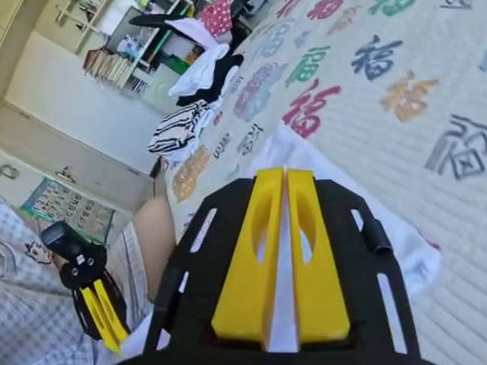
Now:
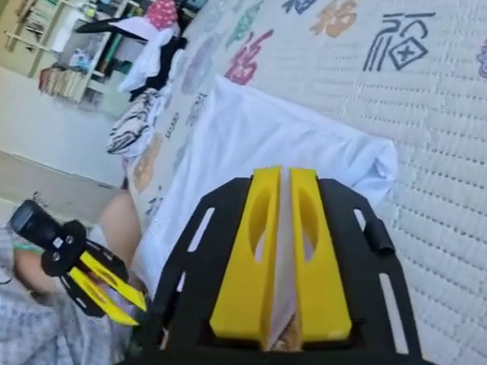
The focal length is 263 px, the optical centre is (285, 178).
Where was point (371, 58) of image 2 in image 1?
[433, 158]
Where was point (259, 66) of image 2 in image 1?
[322, 123]
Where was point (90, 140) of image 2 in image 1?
[127, 125]
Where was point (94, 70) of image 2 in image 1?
[140, 59]
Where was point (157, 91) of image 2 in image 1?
[207, 103]
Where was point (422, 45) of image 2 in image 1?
[482, 161]
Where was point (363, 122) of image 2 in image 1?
[416, 217]
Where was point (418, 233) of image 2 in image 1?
[441, 324]
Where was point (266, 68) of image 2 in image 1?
[330, 129]
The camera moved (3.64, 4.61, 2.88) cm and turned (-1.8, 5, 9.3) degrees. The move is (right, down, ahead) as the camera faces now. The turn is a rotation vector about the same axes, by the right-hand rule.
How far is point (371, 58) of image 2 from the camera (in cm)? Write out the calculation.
In image 1: (433, 158)
Lens distortion: too large to triangulate
Estimated depth ≈ 17.4 cm
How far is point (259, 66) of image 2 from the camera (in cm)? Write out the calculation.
In image 1: (322, 123)
Lens distortion: too large to triangulate
Estimated depth ≈ 29.0 cm
